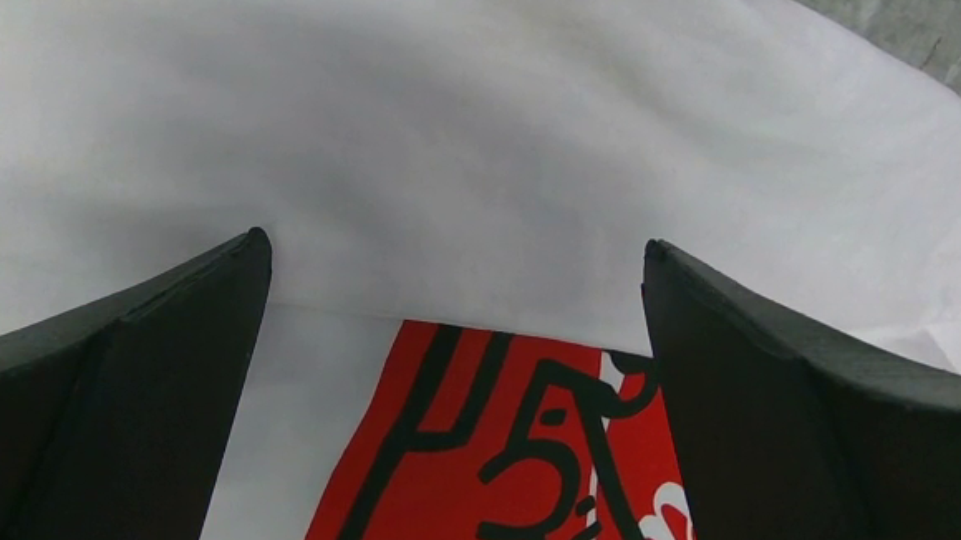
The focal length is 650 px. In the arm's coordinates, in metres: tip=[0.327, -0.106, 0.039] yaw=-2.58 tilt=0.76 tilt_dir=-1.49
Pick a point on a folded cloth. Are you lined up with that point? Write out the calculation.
Folded cloth: at (449, 72)
Spot straight below the gripper: (417, 218)
Gap right in the picture: about 0.009 m
Gap up in the picture: about 0.038 m
Picture right, in the arm's axes = (cos(yaw), sin(yaw)) = (cos(-2.58), sin(-2.58)) = (-0.846, -0.533)
Picture up, in the arm's axes = (-sin(yaw), cos(yaw)) = (0.533, -0.846)
Move = gap right * picture right + gap up * picture up = 0.009 * (-0.846, -0.533) + 0.038 * (0.533, -0.846) = (0.013, -0.037) m
New position = tip + move = (0.327, -0.106) + (0.013, -0.037) = (0.340, -0.143) m
Distance to move = sqrt(0.013^2 + (-0.037)^2) = 0.039 m
Lined up (within 0.02 m)? 0.039 >= 0.02, so no
